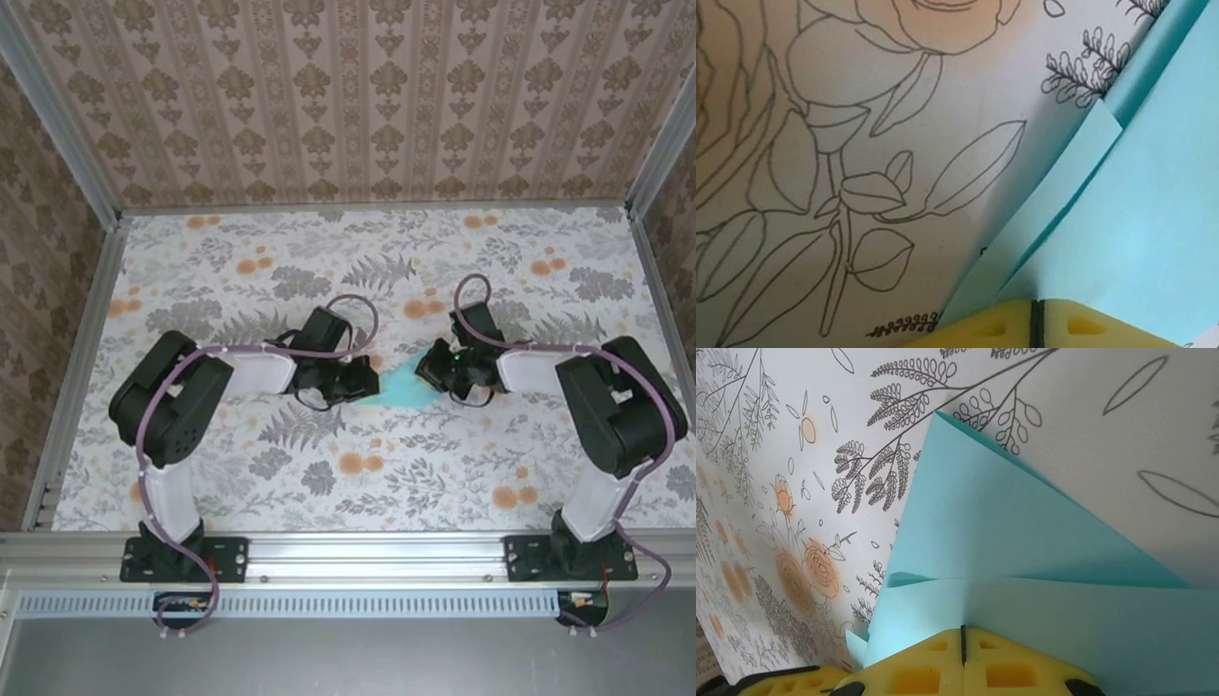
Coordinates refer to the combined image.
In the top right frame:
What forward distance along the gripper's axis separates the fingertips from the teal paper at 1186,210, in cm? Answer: 3.4 centimetres.
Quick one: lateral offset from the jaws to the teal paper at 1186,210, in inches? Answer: Right by 1.4 inches.
